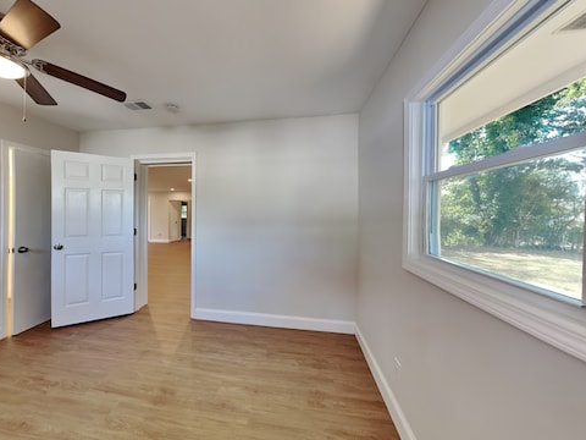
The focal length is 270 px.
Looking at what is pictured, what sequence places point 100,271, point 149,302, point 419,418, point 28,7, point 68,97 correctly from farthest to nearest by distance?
1. point 149,302
2. point 100,271
3. point 68,97
4. point 419,418
5. point 28,7

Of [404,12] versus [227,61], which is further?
[227,61]

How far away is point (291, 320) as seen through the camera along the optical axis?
10.3 feet

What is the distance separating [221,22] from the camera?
4.99 ft

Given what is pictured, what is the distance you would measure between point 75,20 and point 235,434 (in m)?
2.58

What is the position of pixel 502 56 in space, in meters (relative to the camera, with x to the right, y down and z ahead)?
(0.77, -0.61, 1.11)

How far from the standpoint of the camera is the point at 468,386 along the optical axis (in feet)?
3.66

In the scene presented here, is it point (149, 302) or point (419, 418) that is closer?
point (419, 418)

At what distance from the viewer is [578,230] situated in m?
0.78

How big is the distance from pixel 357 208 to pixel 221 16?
215 cm

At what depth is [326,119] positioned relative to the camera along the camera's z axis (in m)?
3.05

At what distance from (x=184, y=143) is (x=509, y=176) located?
3.14 m

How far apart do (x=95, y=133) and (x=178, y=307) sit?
2.59 m

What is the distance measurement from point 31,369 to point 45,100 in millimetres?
2129

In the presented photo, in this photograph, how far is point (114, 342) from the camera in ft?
8.34

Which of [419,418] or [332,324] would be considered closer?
[419,418]

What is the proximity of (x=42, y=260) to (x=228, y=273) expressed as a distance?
2.18 metres

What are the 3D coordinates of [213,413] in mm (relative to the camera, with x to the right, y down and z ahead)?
(-541, 1273, 1736)

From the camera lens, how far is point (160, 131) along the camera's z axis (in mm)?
3246

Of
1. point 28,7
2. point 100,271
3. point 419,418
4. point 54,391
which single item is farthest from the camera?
point 100,271

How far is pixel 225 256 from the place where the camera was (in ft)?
10.5

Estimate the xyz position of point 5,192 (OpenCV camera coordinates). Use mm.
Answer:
(-2954, -280, 2463)

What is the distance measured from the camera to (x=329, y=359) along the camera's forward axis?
248 cm
